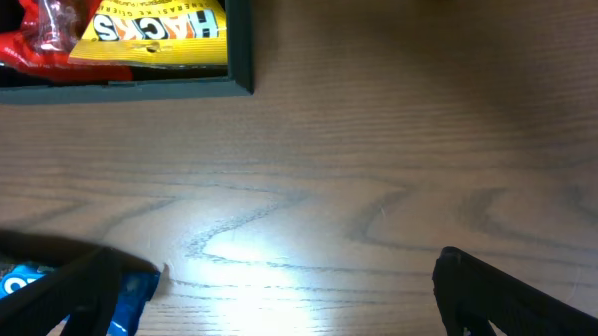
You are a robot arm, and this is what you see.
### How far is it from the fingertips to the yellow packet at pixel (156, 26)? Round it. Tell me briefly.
roughly 19 centimeters

